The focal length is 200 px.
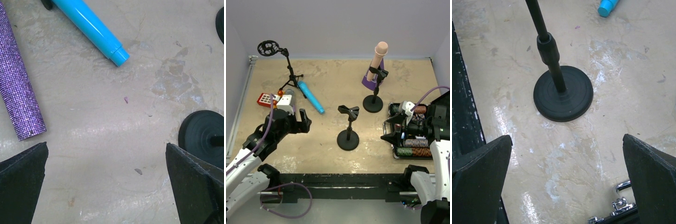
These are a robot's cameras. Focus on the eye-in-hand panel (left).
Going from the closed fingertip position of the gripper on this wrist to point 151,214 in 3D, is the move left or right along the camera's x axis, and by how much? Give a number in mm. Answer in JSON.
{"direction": "right", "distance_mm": 64}

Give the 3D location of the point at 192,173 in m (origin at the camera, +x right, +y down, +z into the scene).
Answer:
(0.039, 0.030, 0.096)

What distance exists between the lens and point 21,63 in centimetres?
26.4

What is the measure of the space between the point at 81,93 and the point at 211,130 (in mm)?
225

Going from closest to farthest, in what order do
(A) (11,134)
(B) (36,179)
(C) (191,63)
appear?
(B) (36,179), (A) (11,134), (C) (191,63)

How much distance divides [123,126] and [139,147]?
0.043 m

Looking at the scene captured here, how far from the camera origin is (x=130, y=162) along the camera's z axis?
12.07 inches

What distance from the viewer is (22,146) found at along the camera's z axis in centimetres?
27.2

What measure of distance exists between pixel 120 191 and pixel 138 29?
0.268 metres

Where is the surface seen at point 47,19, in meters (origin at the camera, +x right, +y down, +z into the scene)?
(-0.099, -0.142, 0.310)

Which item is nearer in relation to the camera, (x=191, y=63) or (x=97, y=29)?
(x=97, y=29)

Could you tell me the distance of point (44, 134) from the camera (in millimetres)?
282

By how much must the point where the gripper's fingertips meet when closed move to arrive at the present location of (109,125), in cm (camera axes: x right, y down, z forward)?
(0.1, -0.5, 16.0)

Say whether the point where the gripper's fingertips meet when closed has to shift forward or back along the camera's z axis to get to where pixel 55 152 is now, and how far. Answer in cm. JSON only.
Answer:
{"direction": "forward", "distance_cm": 13.4}

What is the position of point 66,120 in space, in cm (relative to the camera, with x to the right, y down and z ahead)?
(-6.6, 1.3, 29.3)

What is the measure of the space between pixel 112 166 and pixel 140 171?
0.045 meters

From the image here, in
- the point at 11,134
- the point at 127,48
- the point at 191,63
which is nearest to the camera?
the point at 11,134

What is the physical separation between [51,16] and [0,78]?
13.2 cm

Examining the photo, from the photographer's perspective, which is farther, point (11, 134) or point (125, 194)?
point (125, 194)

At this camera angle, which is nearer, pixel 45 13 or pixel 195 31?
pixel 45 13

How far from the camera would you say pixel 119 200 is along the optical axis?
293mm

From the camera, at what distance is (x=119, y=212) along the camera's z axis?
29.1 centimetres

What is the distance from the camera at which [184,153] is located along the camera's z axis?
117mm

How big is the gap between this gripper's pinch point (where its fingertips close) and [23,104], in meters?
0.149

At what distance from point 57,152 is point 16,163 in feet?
0.612

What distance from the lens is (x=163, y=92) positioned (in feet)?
1.120

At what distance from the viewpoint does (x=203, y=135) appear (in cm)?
32.7
